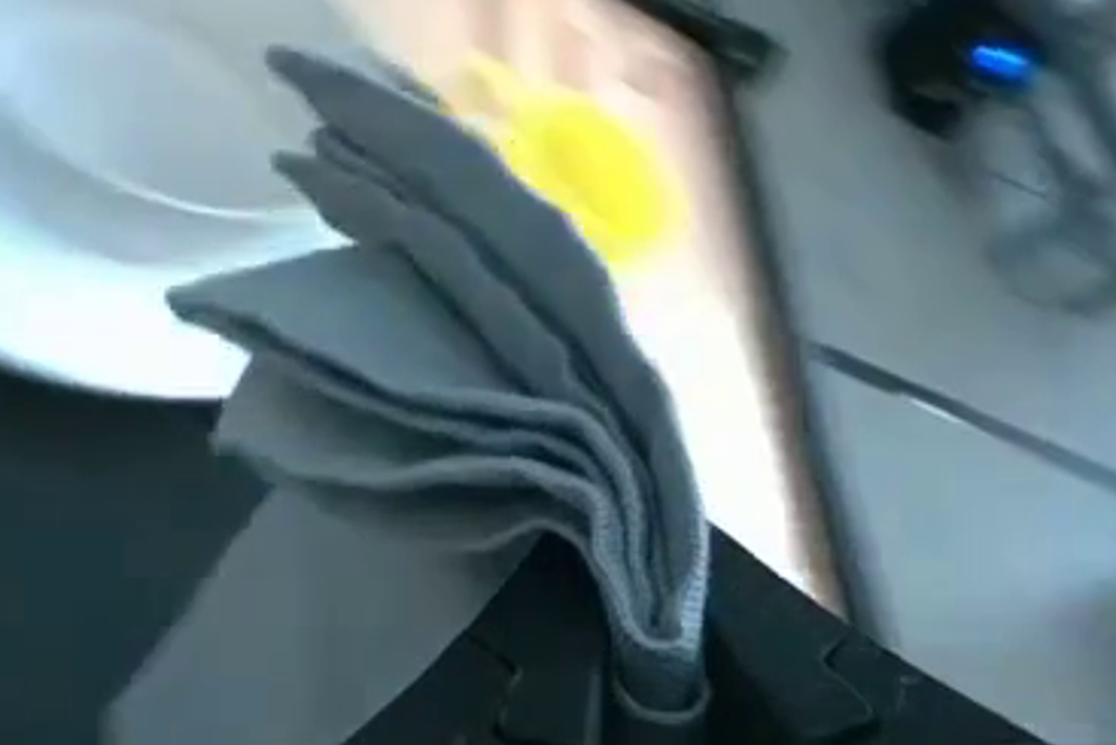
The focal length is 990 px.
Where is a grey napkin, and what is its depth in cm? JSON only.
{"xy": [448, 405], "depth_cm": 10.6}
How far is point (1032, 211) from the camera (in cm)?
359.5
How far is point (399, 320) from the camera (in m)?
0.114
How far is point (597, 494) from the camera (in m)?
0.094
